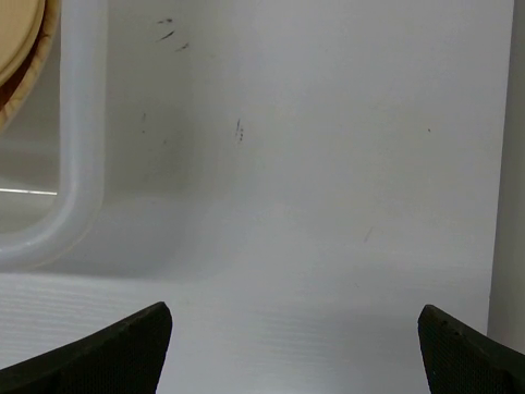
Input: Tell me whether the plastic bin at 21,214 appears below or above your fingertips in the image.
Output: above
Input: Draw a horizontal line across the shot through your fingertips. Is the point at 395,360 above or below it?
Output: below
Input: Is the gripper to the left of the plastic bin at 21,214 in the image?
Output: no
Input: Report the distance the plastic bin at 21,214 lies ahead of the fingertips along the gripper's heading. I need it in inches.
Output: 5.3 inches
